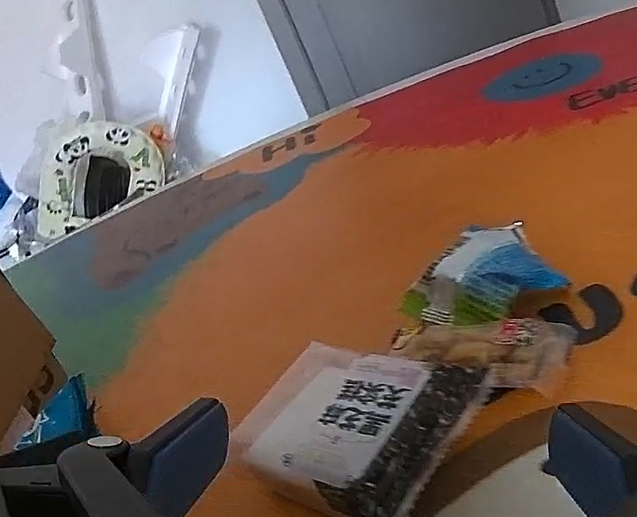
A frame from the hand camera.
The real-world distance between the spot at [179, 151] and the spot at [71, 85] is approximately 1.3 feet.
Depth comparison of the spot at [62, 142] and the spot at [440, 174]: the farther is the spot at [62, 142].
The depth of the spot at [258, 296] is 1.1 feet.
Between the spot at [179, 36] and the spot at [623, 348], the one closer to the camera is the spot at [623, 348].
